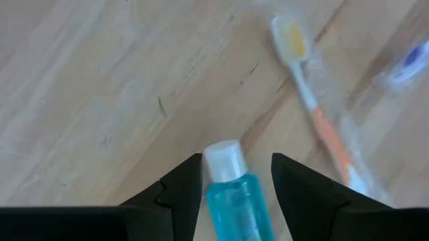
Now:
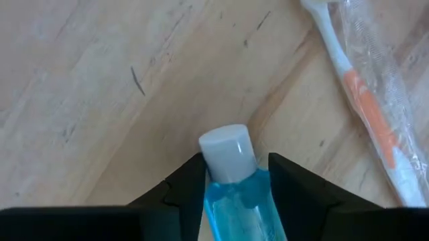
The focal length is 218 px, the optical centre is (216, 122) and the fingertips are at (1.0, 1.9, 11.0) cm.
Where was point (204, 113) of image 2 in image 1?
[209, 131]
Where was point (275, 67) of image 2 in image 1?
[262, 101]
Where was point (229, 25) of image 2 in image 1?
[230, 70]
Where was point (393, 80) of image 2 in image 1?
[347, 116]
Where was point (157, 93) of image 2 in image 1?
[176, 115]
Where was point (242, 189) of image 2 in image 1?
[236, 188]
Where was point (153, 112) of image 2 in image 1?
[172, 129]
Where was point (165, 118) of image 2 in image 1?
[180, 134]
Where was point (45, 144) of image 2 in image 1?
[90, 148]
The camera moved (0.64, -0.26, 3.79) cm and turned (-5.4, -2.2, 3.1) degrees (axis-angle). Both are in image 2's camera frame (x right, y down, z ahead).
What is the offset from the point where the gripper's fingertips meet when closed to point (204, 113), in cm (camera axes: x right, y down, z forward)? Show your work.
Same point in image 1: (209, 131)
Lens distortion: small
Without the rotation = (209, 131) rotated by (5.4, 2.2, -3.1) degrees = (217, 111)
Shift in x = 217 - 204 = 13 px
Pixels from centre = 217 - 216 = 1 px
Depth = (focal length * move right - pixels from centre * move ahead) / shift = (218 * 0.64 - 1 * 3.79) / 13 = (139.52 - 3.79) / 13 = 135.73 / 13 = 10.4 cm
Right of the camera = (x - centre x) * depth / focal length = (204 - 216) * 10.4 / 218 = -0.6 cm
Down from the camera = (y - centre y) * depth / focal length = (113 - 122) * 10.4 / 218 = -0.4 cm
From the fingertips = (right, down, depth) - fingertips = (-0.6, -0.4, 10.4) - (1.0, 1.9, 11.0) = (-1.6, -2.3, -0.6) cm
If I closed now, would that point be between the fingertips? no
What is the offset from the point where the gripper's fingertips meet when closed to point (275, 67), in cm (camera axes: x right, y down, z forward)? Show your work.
Same point in image 1: (262, 101)
Lens distortion: small
Without the rotation = (262, 101) rotated by (5.4, 2.2, -3.1) degrees = (270, 77)
Shift in y = 77 - 67 = 10 px
Pixels from centre = 77 - 122 = -45 px
Depth = (focal length * move down - pixels from centre * move ahead) / shift = (218 * (-0.26) - (-45) * 3.79) / 10 = (-56.68 - (-170.55)) / 10 = 113.87 / 10 = 11.4 cm
Right of the camera = (x - centre x) * depth / focal length = (275 - 216) * 11.4 / 218 = 3.1 cm
Down from the camera = (y - centre y) * depth / focal length = (67 - 122) * 11.4 / 218 = -2.9 cm
From the fingertips = (right, down, depth) - fingertips = (3.1, -2.9, 11.4) - (1.0, 1.9, 11.0) = (2.1, -4.8, 0.4) cm
If I closed now, would that point be between the fingertips? no
